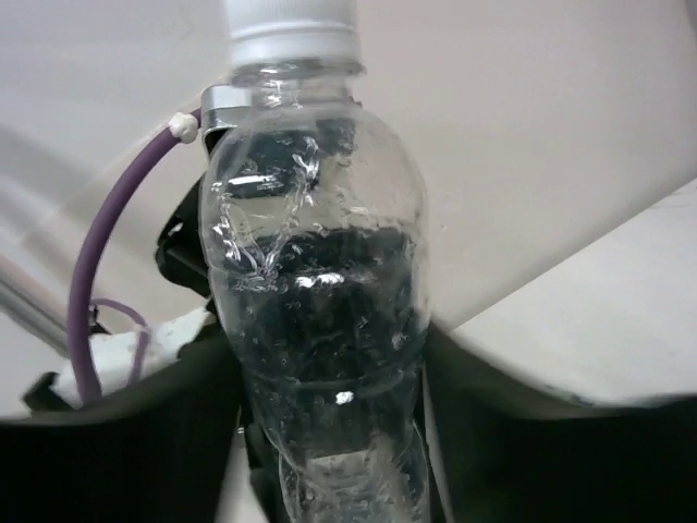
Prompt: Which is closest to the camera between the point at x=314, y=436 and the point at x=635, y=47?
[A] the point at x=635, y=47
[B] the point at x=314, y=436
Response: B

